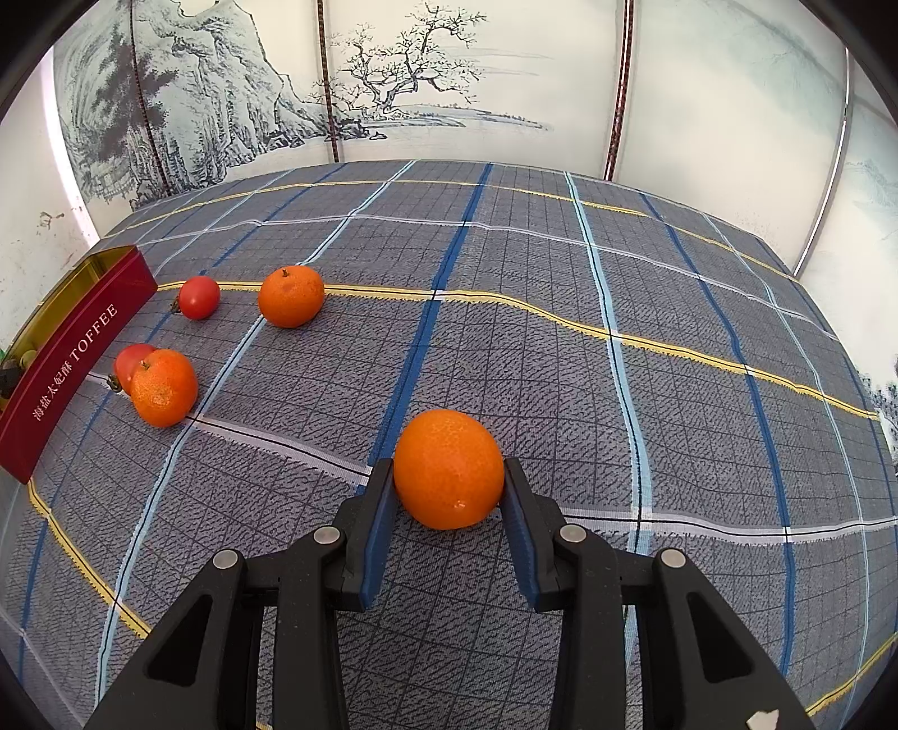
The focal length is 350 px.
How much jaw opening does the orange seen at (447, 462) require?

0.034 meters

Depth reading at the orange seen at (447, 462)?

0.098 meters

